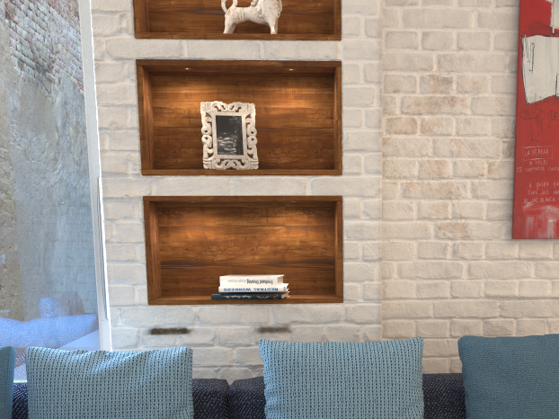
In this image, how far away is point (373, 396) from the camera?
2.32 m

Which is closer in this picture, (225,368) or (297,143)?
(225,368)

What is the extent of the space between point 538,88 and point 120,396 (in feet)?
6.00

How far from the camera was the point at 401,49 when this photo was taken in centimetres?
298

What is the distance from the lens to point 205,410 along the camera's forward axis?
2.49m

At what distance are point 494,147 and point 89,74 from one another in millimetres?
1485

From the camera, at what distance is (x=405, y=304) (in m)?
2.94

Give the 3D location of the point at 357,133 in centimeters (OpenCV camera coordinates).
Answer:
(27, -25, 279)

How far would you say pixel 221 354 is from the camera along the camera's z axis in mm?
2774

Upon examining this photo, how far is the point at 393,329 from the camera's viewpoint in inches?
116

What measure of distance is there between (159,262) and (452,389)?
1168 mm

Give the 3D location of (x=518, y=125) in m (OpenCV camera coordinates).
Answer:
(0.87, -0.30, 2.93)

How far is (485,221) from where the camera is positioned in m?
2.95

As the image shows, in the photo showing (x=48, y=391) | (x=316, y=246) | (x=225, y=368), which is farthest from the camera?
(x=316, y=246)

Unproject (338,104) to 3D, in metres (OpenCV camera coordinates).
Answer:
(0.20, -0.35, 2.80)

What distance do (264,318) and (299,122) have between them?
725 mm

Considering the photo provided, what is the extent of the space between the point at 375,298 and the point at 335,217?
33 cm

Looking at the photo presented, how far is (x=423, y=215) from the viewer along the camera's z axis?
9.69ft

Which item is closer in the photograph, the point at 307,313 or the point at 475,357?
the point at 475,357

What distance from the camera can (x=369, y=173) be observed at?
2789mm

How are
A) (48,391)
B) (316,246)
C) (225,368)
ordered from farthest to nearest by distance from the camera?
(316,246)
(225,368)
(48,391)

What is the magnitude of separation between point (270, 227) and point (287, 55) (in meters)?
0.60

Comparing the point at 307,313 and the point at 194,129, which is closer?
the point at 307,313
